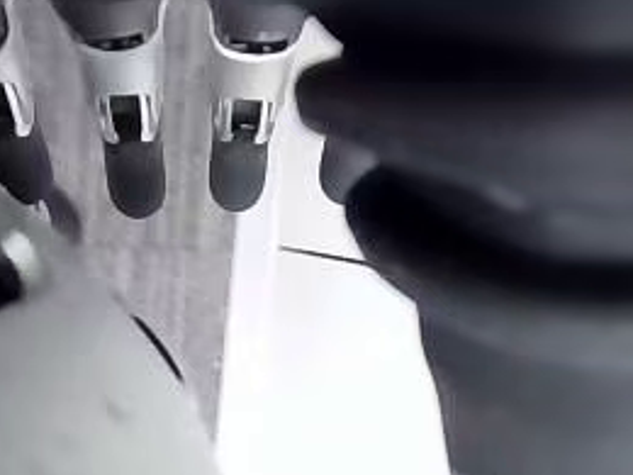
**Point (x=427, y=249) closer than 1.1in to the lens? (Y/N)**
N

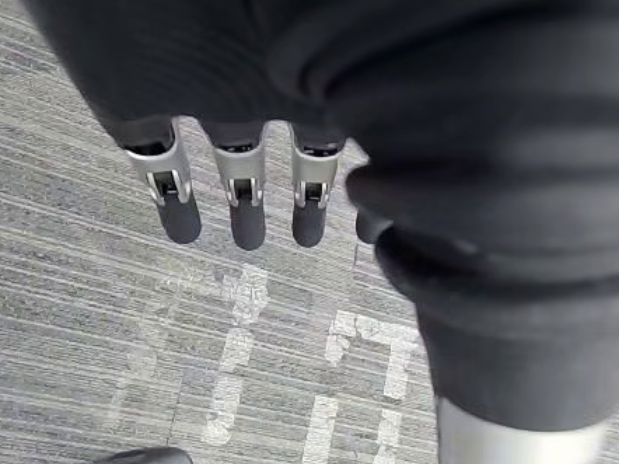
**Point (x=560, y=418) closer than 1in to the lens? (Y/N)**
N

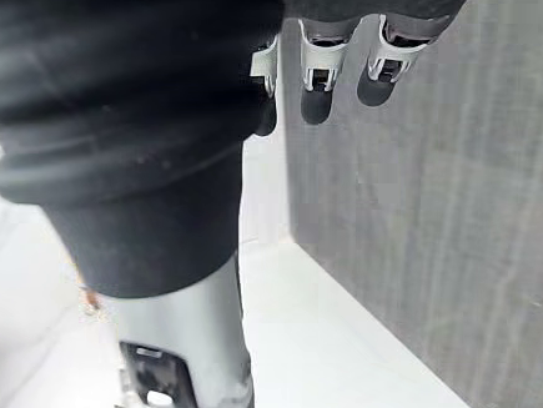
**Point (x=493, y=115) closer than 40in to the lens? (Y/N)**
Y

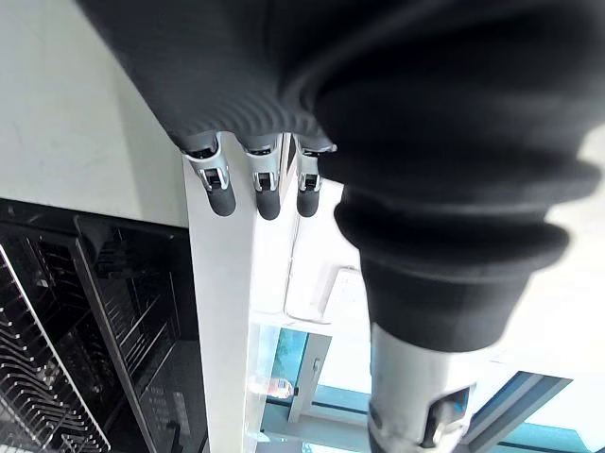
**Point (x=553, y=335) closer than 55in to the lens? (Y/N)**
Y

